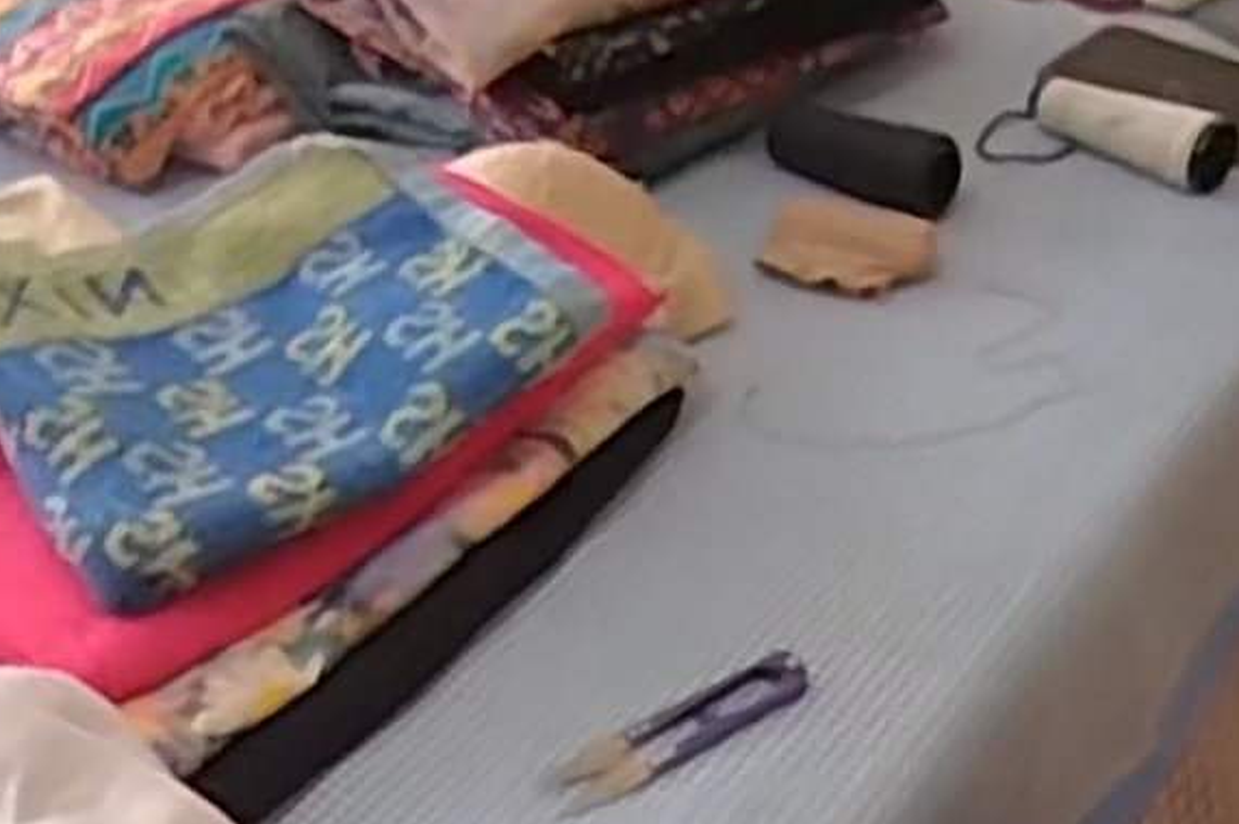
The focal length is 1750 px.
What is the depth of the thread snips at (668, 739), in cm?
60.7
